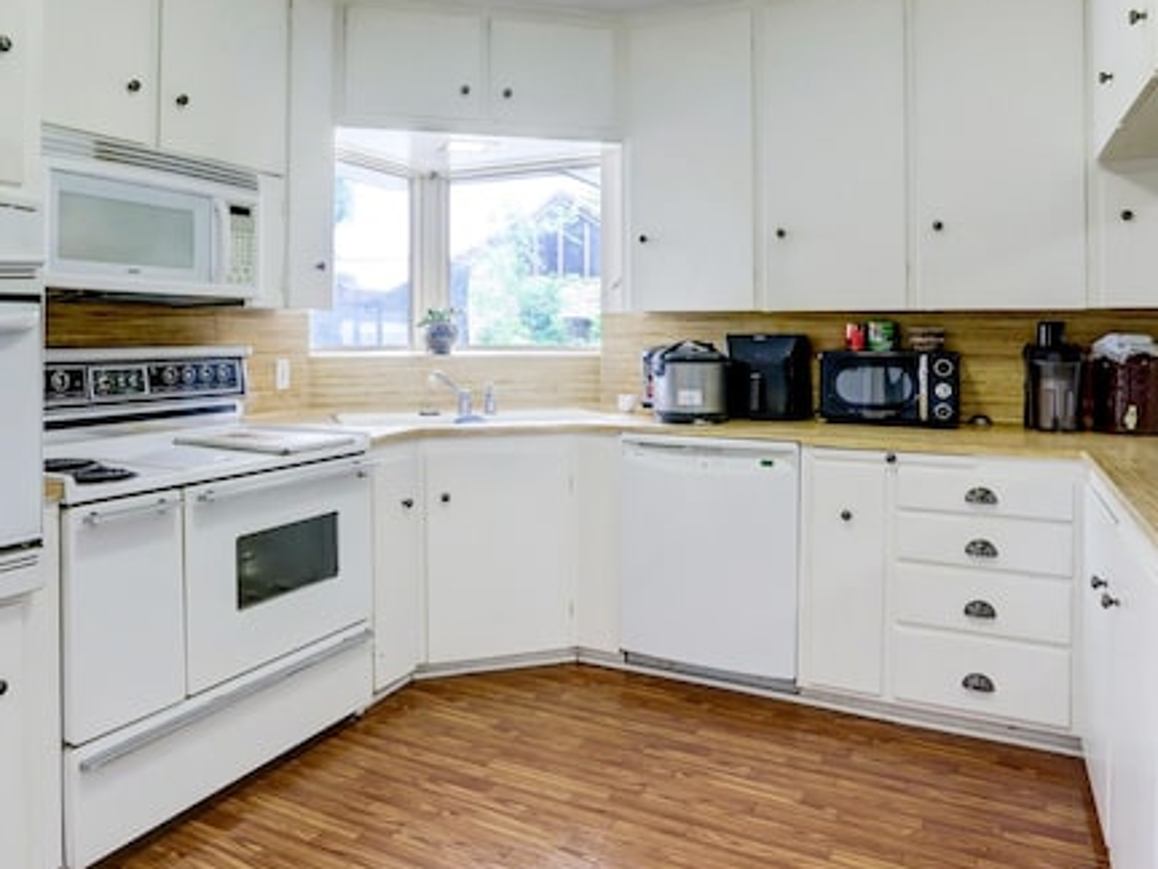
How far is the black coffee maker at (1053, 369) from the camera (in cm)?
280.7
